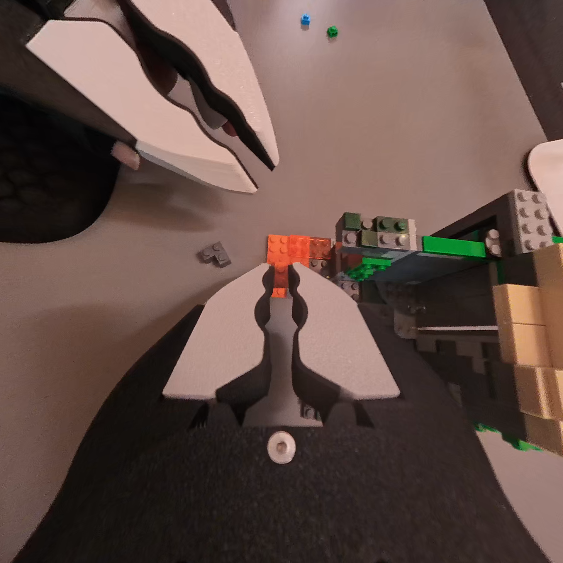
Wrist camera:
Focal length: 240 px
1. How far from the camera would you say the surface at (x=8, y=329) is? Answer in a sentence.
That's 154mm.
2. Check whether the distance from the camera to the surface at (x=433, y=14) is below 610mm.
Yes
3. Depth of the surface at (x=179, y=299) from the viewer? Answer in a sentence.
It's roughly 169mm from the lens.
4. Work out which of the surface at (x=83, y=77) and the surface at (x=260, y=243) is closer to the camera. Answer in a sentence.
The surface at (x=83, y=77) is closer to the camera.
